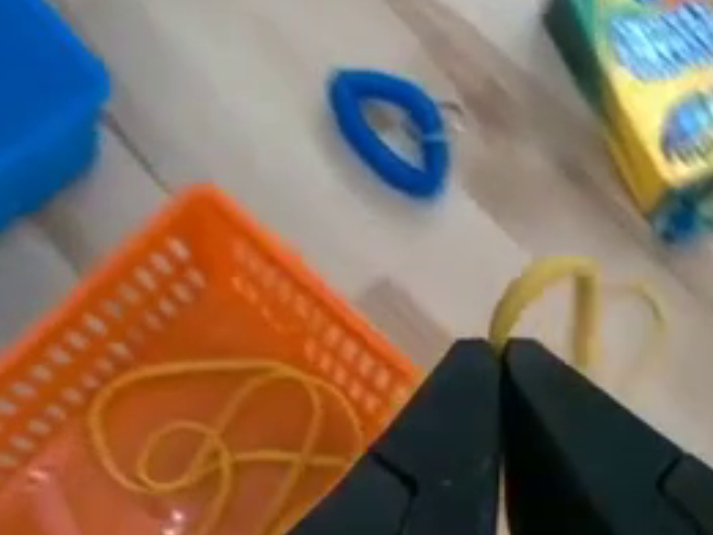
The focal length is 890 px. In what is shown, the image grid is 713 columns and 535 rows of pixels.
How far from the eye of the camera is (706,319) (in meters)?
0.334

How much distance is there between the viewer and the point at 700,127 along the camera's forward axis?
33.3 cm

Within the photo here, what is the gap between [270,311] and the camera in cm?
31.7

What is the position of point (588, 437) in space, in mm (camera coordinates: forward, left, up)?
(78, -21, -15)

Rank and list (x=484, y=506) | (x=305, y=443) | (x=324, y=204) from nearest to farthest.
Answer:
(x=484, y=506), (x=305, y=443), (x=324, y=204)

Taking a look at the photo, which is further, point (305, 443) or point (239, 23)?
point (239, 23)

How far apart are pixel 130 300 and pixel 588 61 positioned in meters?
0.198

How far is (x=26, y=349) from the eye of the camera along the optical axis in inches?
10.50

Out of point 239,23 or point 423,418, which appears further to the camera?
point 239,23

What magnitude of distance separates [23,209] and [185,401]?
93 mm

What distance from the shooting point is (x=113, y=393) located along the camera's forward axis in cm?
31.6

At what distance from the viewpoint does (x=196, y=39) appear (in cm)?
36.8

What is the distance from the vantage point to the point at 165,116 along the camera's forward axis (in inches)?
14.03

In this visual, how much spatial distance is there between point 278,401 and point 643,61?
0.191m

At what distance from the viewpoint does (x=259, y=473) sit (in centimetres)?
30.9

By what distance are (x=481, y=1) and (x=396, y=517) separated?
0.342 m

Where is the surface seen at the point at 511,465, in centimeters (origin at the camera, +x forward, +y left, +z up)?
(9.3, -1.6, -2.1)

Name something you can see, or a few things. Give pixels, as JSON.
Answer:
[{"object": "yellow rubber band", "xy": [522, 308]}]
